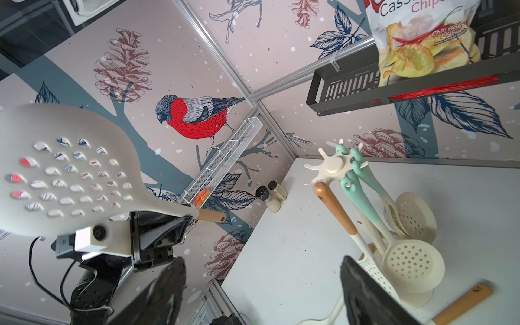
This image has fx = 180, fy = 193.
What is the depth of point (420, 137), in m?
0.60
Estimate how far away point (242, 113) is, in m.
0.91
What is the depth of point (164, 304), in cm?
7.9
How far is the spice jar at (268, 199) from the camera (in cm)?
85.8
